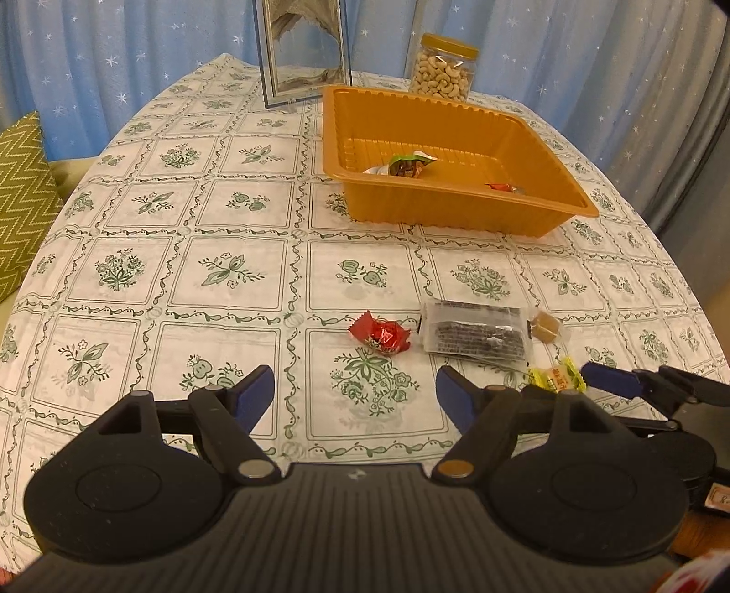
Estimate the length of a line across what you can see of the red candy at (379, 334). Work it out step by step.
Physical span ≈ 2.0 cm
Edge pixels: (373, 348), (387, 320)
Apparent span = √((387 − 373)² + (348 − 320)²) = 31 px
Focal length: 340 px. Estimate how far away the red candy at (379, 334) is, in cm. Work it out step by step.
Distance from the camera = focal length × physical span / apparent span = 340 × 2.0 / 31 = 21.9 cm
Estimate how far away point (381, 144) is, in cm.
39.4
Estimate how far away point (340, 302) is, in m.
0.24
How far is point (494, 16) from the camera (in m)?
0.57
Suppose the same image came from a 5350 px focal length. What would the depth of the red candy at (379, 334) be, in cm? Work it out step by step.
Distance from the camera = focal length × physical span / apparent span = 5350 × 2.0 / 31 = 345.2 cm
